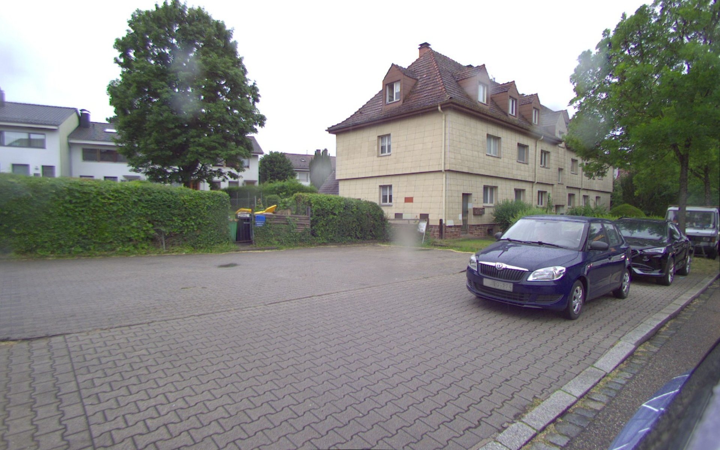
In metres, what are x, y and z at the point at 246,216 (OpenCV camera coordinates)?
(-4.18, -0.15, 14.31)

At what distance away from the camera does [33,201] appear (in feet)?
31.1

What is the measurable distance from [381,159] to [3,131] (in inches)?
1326

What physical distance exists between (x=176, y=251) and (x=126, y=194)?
215 centimetres

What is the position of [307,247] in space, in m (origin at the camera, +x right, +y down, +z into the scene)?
(-1.86, 1.01, 14.51)

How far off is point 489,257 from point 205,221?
978 cm

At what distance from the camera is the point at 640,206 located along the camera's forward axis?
1143 inches

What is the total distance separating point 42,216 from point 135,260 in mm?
2536

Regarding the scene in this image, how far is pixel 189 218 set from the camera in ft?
39.9

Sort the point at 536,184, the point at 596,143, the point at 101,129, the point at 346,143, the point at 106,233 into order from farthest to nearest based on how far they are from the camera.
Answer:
the point at 101,129, the point at 536,184, the point at 346,143, the point at 596,143, the point at 106,233

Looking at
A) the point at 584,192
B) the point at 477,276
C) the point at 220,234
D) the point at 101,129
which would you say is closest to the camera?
the point at 477,276

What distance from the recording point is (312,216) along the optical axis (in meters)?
15.8

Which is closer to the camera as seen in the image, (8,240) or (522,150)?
(8,240)

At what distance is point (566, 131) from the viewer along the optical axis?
52.6 feet

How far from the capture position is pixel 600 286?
5791mm

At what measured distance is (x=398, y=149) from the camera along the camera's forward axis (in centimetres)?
1946

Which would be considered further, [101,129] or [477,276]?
[101,129]

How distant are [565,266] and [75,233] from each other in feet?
38.2

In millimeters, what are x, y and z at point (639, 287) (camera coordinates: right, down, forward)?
(6050, 1375, 7908)

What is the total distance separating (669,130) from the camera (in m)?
11.4

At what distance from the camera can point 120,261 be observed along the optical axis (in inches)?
380

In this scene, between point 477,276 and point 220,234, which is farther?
point 220,234

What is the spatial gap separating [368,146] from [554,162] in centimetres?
1393
